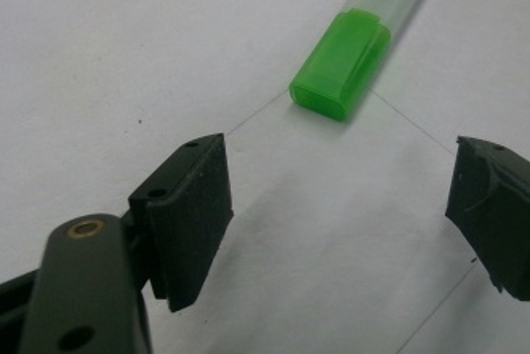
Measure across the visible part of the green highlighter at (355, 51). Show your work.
Actual size ~ 2.4 cm
Edge pixels: (325, 33), (380, 67)
Size in pixels = sqrt((380 - 325)**2 + (67 - 33)**2) = 65 px
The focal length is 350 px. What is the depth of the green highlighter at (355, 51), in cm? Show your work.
Depth = focal length * actual size / size in pixels = 350 * 2.4 / 65 = 12.9 cm
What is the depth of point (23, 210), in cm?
12.3
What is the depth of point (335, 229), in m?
0.12
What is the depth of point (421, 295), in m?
0.11
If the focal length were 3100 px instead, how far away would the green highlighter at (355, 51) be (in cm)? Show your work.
Depth = focal length * actual size / size in pixels = 3100 * 2.4 / 65 = 114.5 cm
